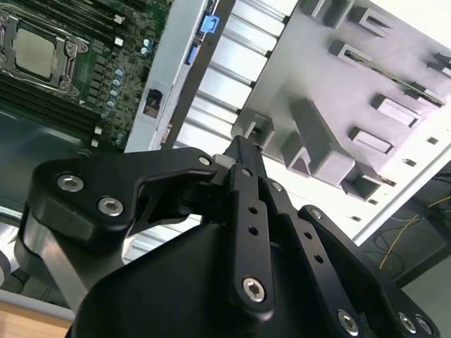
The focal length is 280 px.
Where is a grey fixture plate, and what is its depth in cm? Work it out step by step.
Location: (301, 70)
Edge pixels: (272, 54), (414, 129)
Span in pixels = sqrt((414 - 272)^2 + (129 - 54)^2) = 161 px
Physical span ≈ 20.2 cm
Depth = focal length * physical span / span in pixels = 280 * 20.2 / 161 = 35.1 cm
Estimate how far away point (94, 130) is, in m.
0.364
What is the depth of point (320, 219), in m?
0.115
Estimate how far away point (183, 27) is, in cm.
16.1
